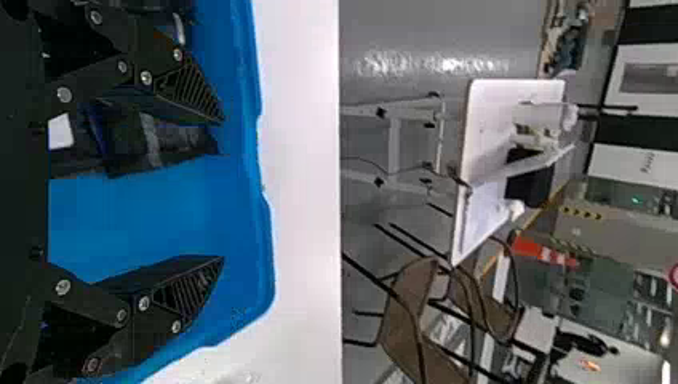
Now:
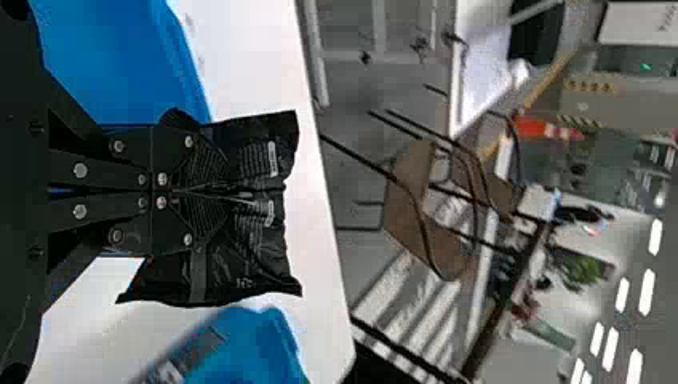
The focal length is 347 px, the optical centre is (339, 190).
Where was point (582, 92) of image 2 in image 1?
[576, 217]
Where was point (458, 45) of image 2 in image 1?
[462, 187]
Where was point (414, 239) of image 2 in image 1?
[410, 361]
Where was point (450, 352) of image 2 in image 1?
out of view
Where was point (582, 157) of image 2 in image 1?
[581, 282]
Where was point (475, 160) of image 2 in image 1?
[474, 283]
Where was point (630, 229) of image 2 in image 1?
[637, 368]
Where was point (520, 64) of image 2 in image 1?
[517, 202]
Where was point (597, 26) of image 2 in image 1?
[585, 161]
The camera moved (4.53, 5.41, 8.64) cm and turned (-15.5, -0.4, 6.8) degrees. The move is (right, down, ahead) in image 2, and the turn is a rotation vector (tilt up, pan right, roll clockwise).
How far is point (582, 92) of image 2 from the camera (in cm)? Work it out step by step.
Match in image 1: (576, 217)
Lens distortion: small
With the camera's turn undone = (576, 217) rotated by (15.5, 0.4, -6.8) degrees = (582, 93)
Shift in y = 93 - 92 = 1 px, too small to triangulate
Depth ≈ 669.4 cm
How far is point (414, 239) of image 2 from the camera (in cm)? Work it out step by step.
Match in image 1: (410, 361)
Lens distortion: small
With the camera's turn undone = (410, 361) rotated by (15.5, 0.4, -6.8) degrees = (419, 248)
Shift in y = 248 - 239 = 9 px, too small to triangulate
Depth ≈ 160.8 cm
